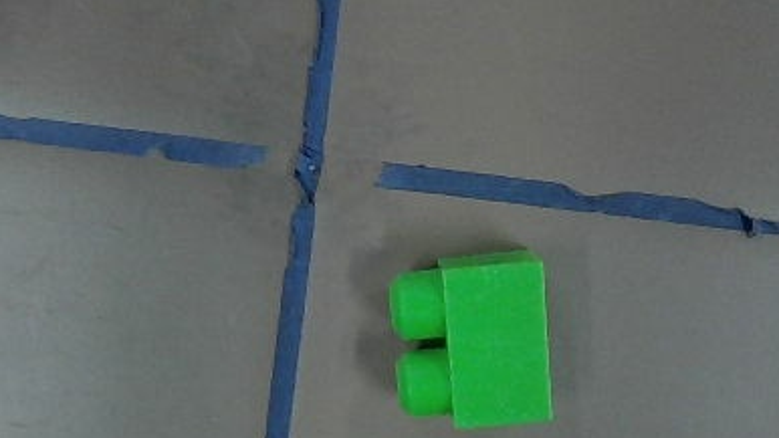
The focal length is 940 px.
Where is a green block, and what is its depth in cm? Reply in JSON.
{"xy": [473, 309], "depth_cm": 35.0}
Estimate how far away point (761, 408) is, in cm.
38.9
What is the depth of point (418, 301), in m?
0.35
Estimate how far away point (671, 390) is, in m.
0.39
